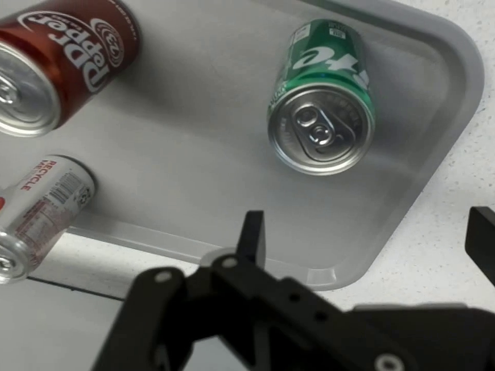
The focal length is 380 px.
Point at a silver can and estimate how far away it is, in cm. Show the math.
Position in the image: (44, 201)
Edges: (6, 196), (51, 248)
Size in pixels = sqrt((51 - 6)^2 + (248 - 196)^2) = 69 px
Actual size ≈ 5.0 cm
Depth = focal length * actual size / size in pixels = 380 * 5.0 / 69 = 27.5 cm
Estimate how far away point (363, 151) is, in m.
0.182
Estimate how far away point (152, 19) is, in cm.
26.0
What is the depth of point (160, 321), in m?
0.091
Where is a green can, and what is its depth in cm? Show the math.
Position in the image: (323, 67)
Edges: (272, 97), (370, 97)
Size in pixels = 370 - 272 = 98 px
Actual size ≈ 4.5 cm
Depth = focal length * actual size / size in pixels = 380 * 4.5 / 98 = 17.4 cm
